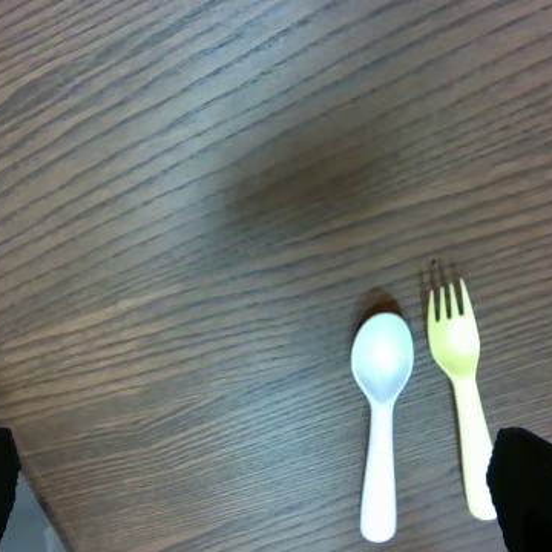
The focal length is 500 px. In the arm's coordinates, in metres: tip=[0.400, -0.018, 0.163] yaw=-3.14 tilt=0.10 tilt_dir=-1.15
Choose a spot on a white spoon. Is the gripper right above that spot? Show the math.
White spoon: at (384, 339)
Going straight down, the gripper lands at: (260, 232)
Offset right in the picture ≈ 0.065 m
Offset up in the picture ≈ -0.053 m
Picture right, in the arm's axes = (cos(yaw), sin(yaw)) = (cos(-3.14), sin(-3.14)) = (-1.000, -0.002)
Picture up, in the arm's axes = (-sin(yaw), cos(yaw)) = (0.002, -1.000)
Move = offset right * picture right + offset up * picture up = 0.065 * (-1.000, -0.002) + (-0.053) * (0.002, -1.000) = (-0.065, 0.053) m
Goal = tip + move = (0.400, -0.018) + (-0.065, 0.053) = (0.335, 0.035) m
Length of the move = sqrt((-0.065)^2 + 0.053^2) = 0.084 m
Lined up (within 0.02 m)? 0.084 >= 0.02, so no
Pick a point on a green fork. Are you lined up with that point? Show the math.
Green fork: at (453, 328)
Going straight down, the gripper lands at: (260, 232)
Offset right in the picture ≈ 0.101 m
Offset up in the picture ≈ -0.048 m
Picture right, in the arm's axes = (cos(yaw), sin(yaw)) = (cos(-3.14), sin(-3.14)) = (-1.000, -0.002)
Picture up, in the arm's axes = (-sin(yaw), cos(yaw)) = (0.002, -1.000)
Move = offset right * picture right + offset up * picture up = 0.101 * (-1.000, -0.002) + (-0.048) * (0.002, -1.000) = (-0.101, 0.048) m
Goal = tip + move = (0.400, -0.018) + (-0.101, 0.048) = (0.299, 0.030) m
Length of the move = sqrt((-0.101)^2 + 0.048^2) = 0.112 m
Lined up (within 0.02 m)? 0.112 >= 0.02, so no
